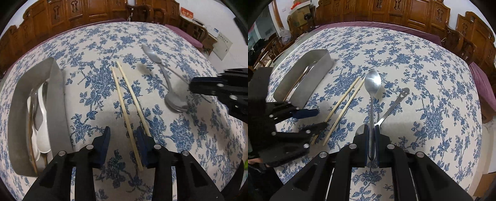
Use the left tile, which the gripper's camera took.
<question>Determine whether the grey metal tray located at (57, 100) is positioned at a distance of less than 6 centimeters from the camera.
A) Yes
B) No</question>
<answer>B)</answer>
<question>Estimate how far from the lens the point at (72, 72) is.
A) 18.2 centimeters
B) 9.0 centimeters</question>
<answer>A)</answer>
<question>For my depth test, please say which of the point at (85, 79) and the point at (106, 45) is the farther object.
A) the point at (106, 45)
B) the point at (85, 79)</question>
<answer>A)</answer>
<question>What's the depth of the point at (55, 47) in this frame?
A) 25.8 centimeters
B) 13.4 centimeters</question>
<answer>A)</answer>
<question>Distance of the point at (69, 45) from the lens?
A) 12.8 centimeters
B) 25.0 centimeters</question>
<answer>B)</answer>
